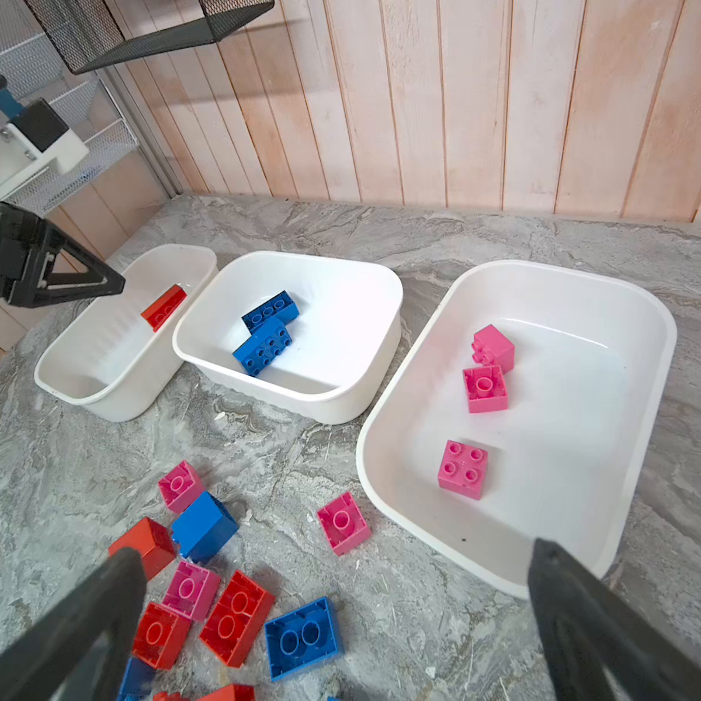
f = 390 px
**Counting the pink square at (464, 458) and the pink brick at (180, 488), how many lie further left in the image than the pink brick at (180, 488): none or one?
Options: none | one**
none

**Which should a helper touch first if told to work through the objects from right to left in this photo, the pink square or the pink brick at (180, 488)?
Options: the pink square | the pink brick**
the pink square

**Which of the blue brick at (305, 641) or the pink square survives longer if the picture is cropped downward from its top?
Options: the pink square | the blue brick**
the blue brick

